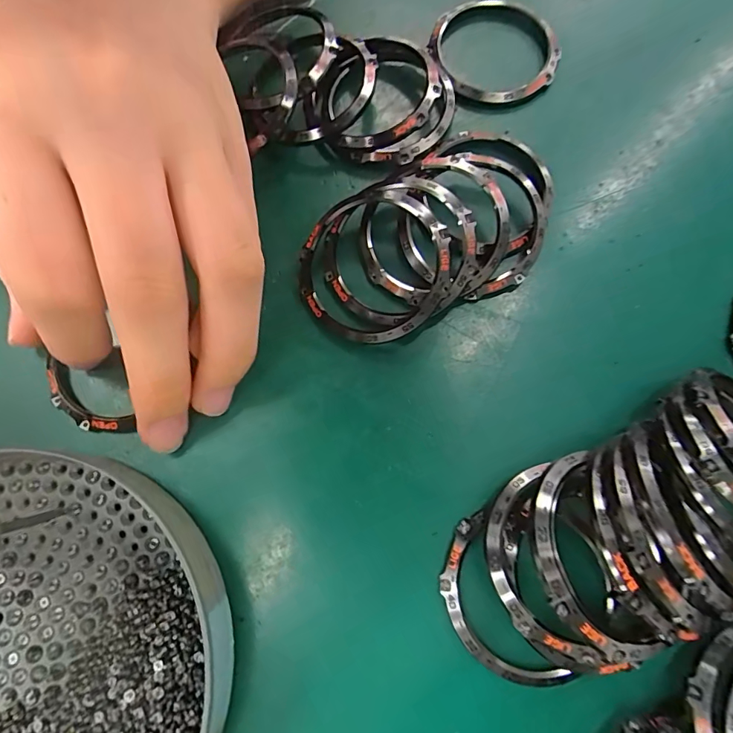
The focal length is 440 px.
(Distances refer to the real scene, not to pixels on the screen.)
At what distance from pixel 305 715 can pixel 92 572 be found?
0.250 feet

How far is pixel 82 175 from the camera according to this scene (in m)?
0.095

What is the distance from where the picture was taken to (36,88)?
89 millimetres

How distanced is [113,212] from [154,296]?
2.0 centimetres

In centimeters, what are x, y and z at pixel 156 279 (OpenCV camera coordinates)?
(-4.9, -2.0, 10.1)

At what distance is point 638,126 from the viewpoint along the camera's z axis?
21.6 centimetres

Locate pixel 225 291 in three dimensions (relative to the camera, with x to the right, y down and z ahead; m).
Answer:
(-0.035, -0.019, 0.108)

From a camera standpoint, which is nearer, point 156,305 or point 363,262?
point 156,305

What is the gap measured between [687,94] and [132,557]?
0.249 meters

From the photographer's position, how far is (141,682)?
107 mm

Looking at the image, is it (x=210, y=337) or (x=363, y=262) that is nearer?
(x=210, y=337)

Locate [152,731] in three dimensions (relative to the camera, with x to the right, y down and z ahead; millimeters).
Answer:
(-51, 86, 103)

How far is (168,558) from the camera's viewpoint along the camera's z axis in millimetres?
118

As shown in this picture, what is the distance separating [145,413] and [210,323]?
3.1cm

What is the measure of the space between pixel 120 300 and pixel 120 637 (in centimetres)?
8.6

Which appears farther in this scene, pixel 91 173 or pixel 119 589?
pixel 119 589

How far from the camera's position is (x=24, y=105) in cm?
8.9

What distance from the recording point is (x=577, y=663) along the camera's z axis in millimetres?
108

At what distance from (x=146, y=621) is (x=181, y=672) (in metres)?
0.016

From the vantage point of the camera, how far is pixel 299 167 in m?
0.161

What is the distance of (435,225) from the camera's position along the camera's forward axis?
130 millimetres
